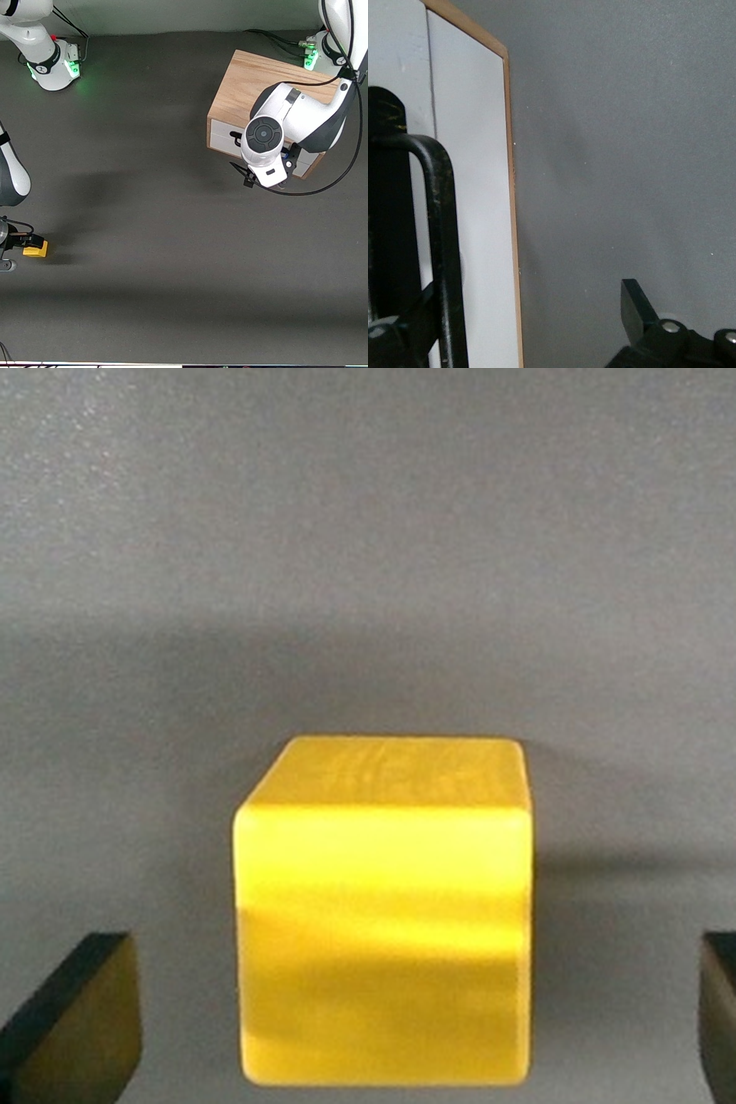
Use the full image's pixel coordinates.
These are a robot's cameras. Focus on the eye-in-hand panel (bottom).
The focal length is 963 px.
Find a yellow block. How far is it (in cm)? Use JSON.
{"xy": [383, 914], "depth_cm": 15.2}
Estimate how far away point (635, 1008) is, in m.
0.21
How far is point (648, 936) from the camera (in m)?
0.21
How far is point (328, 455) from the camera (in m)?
0.20
